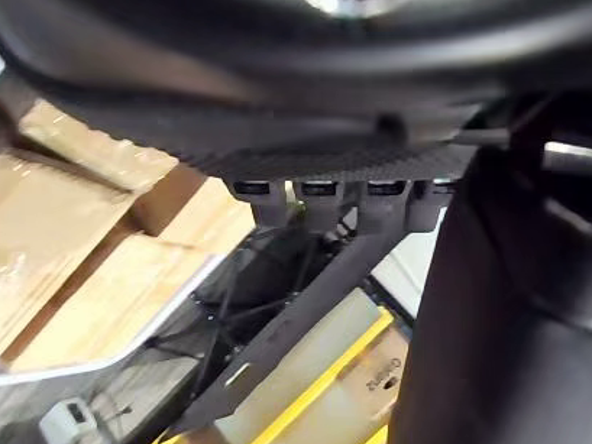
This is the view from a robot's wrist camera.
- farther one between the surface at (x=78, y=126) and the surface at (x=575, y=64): the surface at (x=78, y=126)
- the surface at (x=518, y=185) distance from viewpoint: 51 millimeters
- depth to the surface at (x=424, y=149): 62 millimeters
